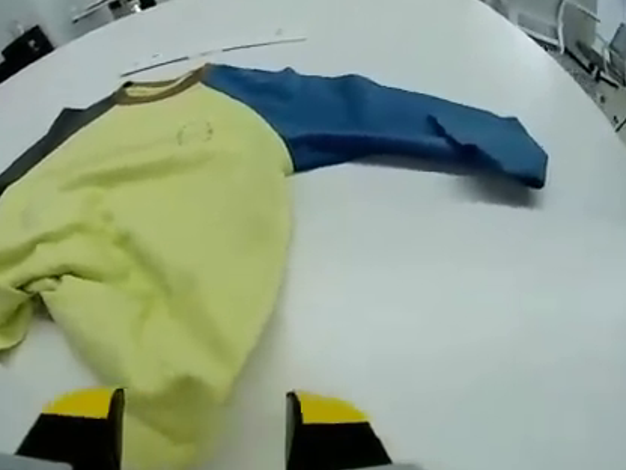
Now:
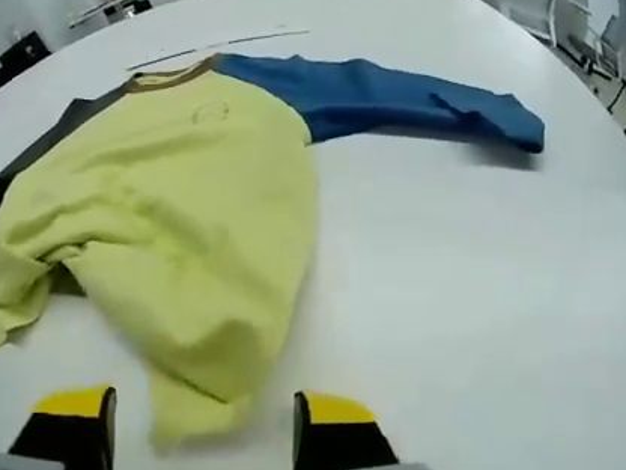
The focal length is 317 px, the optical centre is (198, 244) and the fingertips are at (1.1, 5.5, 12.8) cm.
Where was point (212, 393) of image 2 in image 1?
[169, 436]
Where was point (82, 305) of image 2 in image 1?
[61, 333]
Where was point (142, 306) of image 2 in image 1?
[110, 347]
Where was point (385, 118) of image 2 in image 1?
[376, 147]
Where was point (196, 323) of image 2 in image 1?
[155, 371]
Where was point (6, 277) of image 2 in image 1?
out of view
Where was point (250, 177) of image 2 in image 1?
[226, 210]
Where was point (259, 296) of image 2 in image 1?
[218, 348]
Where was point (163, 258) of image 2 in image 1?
[133, 297]
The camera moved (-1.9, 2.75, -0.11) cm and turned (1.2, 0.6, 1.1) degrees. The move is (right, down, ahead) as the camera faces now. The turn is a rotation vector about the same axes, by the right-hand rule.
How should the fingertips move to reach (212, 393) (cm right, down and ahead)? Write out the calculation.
Same point in image 1: (169, 436)
Lens distortion: too large to triangulate
Depth by eye: about 13.4 cm
Right of the camera: about 0.6 cm
Down from the camera: about 6.8 cm
From the fingertips = (right, down, depth) - fingertips = (0.6, 6.8, 13.4) - (1.1, 5.5, 12.8) = (-0.5, 1.3, 0.6) cm
Is that point where the fingertips would close? maybe
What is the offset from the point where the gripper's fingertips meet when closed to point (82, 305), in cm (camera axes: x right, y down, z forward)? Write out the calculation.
Same point in image 1: (61, 333)
Lens distortion: too large to triangulate
Depth by eye: about 19.9 cm
Right of the camera: about -7.8 cm
Down from the camera: about 4.0 cm
From the fingertips = (right, down, depth) - fingertips = (-7.8, 4.0, 19.9) - (1.1, 5.5, 12.8) = (-8.9, -1.5, 7.1) cm
Is that point where the fingertips would close? no
